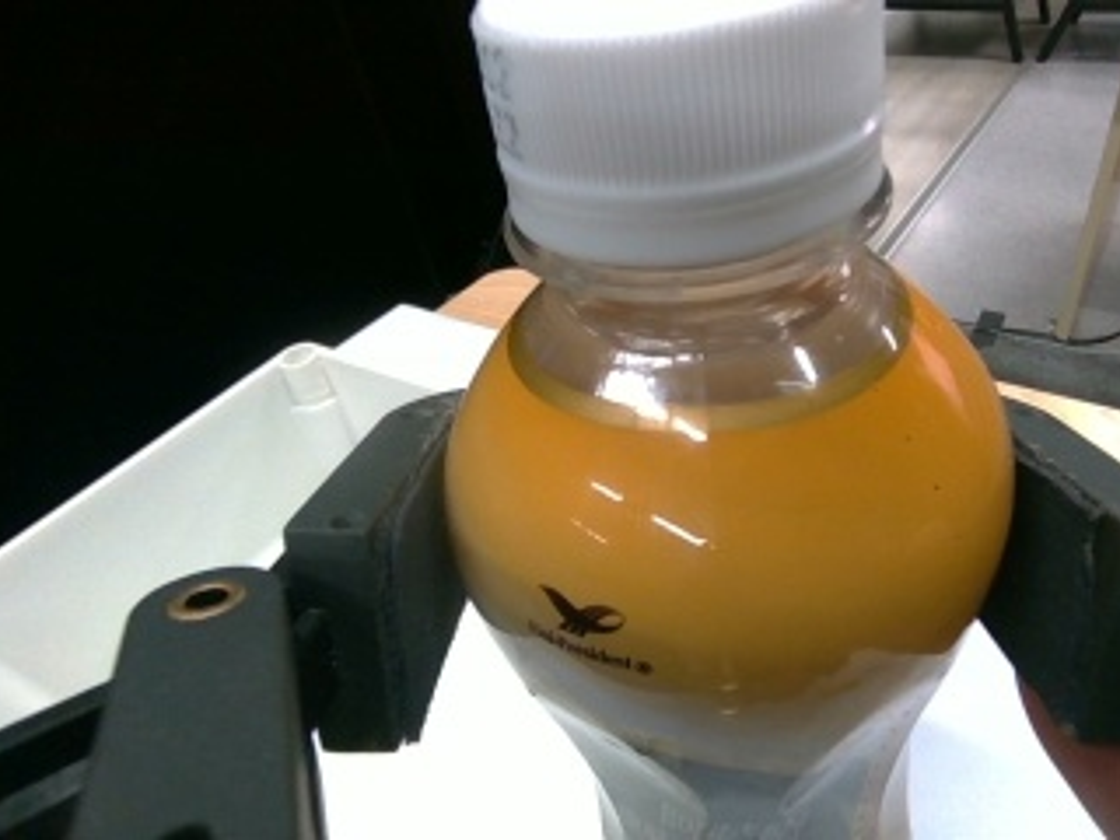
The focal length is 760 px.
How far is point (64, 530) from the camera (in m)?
0.290
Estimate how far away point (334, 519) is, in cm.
7.1
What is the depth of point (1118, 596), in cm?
7.1
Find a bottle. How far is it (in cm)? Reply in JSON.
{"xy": [733, 460], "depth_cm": 6.6}
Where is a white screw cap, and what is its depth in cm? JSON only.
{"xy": [687, 110], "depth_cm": 5.5}
